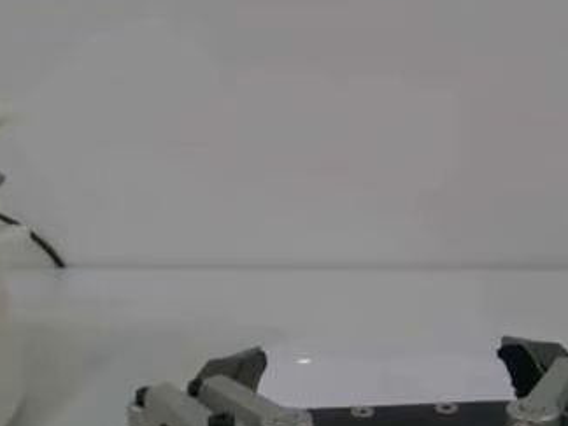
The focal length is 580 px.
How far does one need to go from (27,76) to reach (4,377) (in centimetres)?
40.2

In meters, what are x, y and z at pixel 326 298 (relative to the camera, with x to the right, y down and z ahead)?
(0.041, 0.080, 0.536)

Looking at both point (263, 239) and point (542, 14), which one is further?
point (263, 239)

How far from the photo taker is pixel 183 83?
60.1 centimetres

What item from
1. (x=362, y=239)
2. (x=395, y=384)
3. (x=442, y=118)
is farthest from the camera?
(x=362, y=239)

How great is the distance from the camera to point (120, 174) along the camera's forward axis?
65.0cm

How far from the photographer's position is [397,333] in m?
0.44

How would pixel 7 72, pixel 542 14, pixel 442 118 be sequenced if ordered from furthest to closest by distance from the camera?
pixel 7 72
pixel 442 118
pixel 542 14

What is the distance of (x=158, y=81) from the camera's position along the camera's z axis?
608mm

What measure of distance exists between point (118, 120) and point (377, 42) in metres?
0.28

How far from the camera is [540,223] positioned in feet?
1.77

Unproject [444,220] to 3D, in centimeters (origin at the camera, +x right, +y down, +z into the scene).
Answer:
(16.2, 0.7, 56.6)

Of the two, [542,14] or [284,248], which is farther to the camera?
[284,248]

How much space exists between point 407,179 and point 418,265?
93 mm

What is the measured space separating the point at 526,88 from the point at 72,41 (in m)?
0.45

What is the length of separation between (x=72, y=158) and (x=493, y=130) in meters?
0.45

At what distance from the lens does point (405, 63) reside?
530 mm

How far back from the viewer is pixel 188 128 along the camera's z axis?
0.61 m

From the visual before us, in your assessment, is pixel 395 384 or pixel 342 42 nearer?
pixel 395 384

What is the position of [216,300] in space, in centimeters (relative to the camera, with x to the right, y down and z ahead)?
(-6.2, 8.3, 55.9)

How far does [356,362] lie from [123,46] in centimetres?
40.5

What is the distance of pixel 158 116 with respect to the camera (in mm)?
618

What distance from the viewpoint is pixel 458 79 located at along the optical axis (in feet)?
1.71
